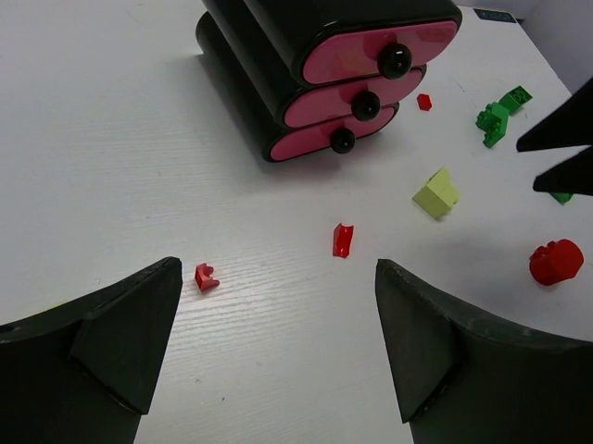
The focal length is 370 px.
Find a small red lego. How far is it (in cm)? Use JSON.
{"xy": [554, 263], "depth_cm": 43.9}
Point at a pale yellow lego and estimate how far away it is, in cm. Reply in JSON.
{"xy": [437, 198], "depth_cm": 43.7}
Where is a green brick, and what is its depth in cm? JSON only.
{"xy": [517, 97], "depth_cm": 59.8}
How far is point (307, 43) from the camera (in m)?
0.282
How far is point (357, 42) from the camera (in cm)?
29.7
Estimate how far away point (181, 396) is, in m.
0.299
